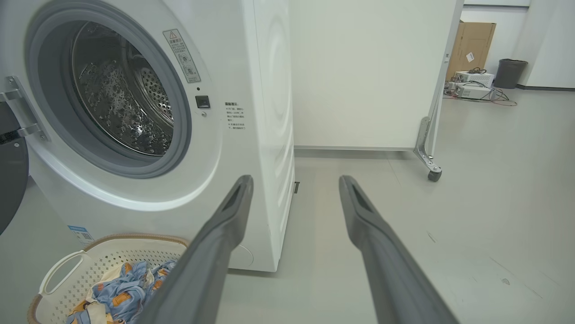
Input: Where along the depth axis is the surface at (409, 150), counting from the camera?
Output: Close to 40.7 inches.
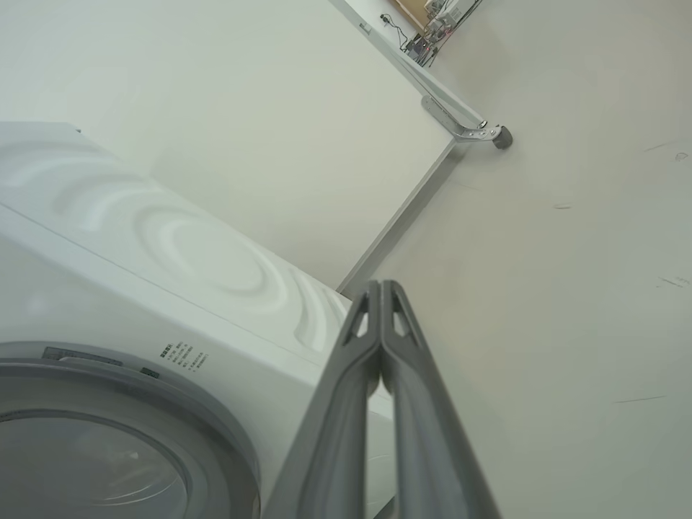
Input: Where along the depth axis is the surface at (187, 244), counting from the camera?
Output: Close to 23.0 inches.
